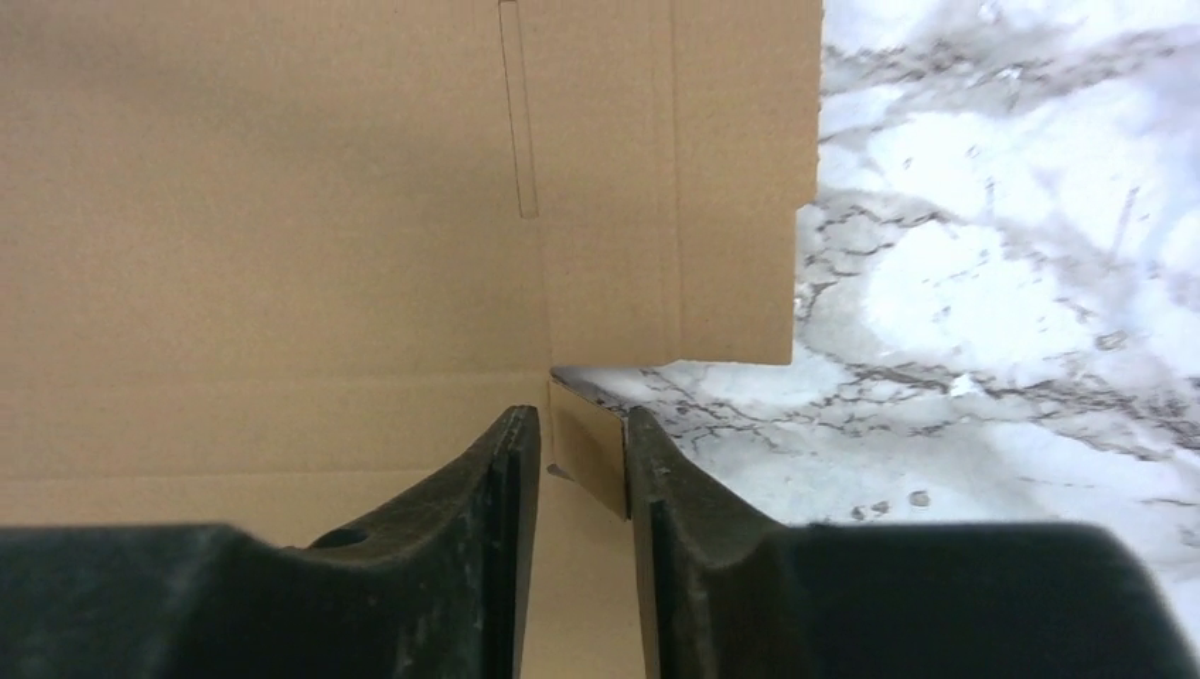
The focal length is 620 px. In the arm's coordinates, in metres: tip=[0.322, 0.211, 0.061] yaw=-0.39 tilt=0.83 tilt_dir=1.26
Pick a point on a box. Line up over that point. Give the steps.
Box: pixel (368, 205)
Going straight down, the gripper lands at: (595, 402)
Offset right in the picture ≈ -0.065 m
Offset up in the picture ≈ 0.058 m
Picture right, in the arm's axes = (cos(yaw), sin(yaw)) = (cos(-0.39), sin(-0.39)) = (0.925, -0.380)
Picture up, in the arm's axes = (-sin(yaw), cos(yaw)) = (0.380, 0.925)
Move = offset right · picture right + offset up · picture up = -0.065 · (0.925, -0.380) + 0.058 · (0.380, 0.925) = (-0.038, 0.078) m
Goal = tip + move = (0.322, 0.211) + (-0.038, 0.078) = (0.284, 0.289) m
Length of the move = √((-0.038)² + 0.078²) = 0.087 m
Lined up to begin with (within 0.02 m)? 0.087 ≥ 0.02, so no
